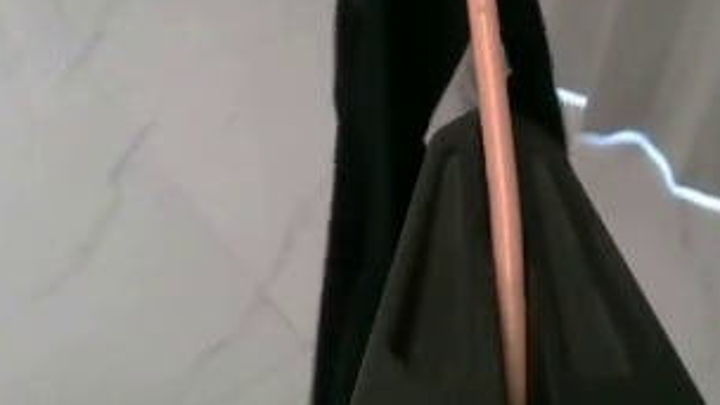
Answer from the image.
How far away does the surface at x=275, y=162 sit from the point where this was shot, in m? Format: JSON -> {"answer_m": 1.58}
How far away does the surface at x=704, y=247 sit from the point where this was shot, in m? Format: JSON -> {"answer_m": 1.43}
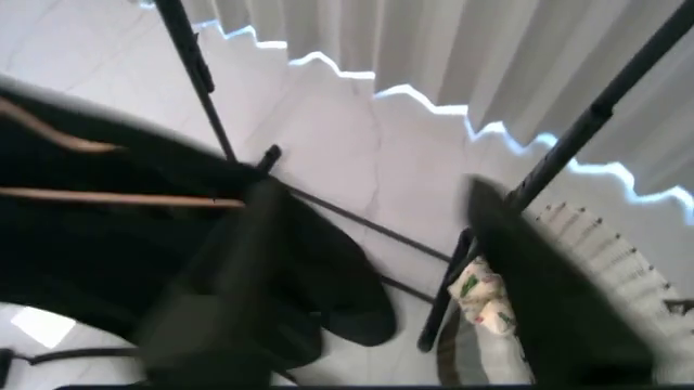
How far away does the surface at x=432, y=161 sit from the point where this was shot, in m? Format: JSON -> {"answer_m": 1.28}
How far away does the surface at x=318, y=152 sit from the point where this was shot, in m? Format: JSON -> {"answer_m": 1.29}
